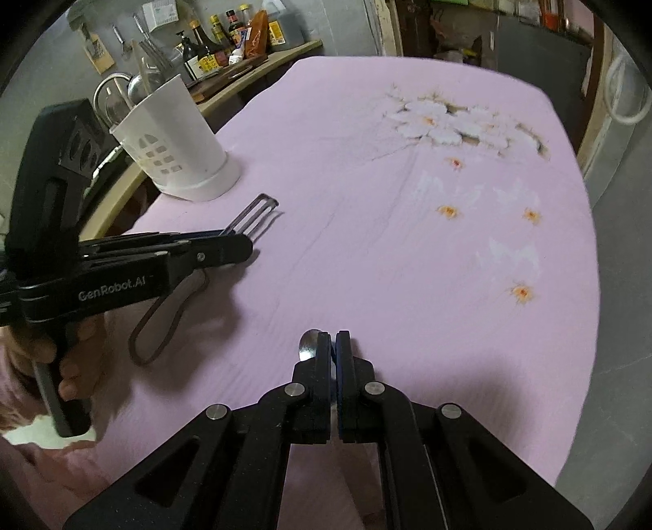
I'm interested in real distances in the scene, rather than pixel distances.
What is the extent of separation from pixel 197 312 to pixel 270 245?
7.3 centimetres

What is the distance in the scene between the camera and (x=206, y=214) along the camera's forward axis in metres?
0.221

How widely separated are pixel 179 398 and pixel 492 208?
25.1 cm

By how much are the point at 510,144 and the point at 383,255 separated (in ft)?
0.634

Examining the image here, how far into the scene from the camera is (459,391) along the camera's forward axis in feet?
0.347

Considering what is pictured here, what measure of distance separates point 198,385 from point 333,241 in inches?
5.15

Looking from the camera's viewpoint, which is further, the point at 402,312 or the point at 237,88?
the point at 237,88

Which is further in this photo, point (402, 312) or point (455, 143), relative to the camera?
point (455, 143)

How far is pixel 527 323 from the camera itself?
0.356 feet

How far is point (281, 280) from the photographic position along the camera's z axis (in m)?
0.160

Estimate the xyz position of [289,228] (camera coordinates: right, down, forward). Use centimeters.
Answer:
(-2.8, -3.4, 18.0)

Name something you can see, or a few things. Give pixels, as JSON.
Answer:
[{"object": "metal spoon", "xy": [310, 345]}]

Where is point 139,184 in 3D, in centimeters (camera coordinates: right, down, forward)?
(-35.2, -17.0, 34.5)

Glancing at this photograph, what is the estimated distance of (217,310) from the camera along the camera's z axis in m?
0.160

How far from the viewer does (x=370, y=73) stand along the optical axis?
0.298 metres

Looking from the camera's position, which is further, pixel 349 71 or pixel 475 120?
pixel 349 71

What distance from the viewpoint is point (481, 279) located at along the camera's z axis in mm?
128

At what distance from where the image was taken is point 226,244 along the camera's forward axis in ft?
0.481
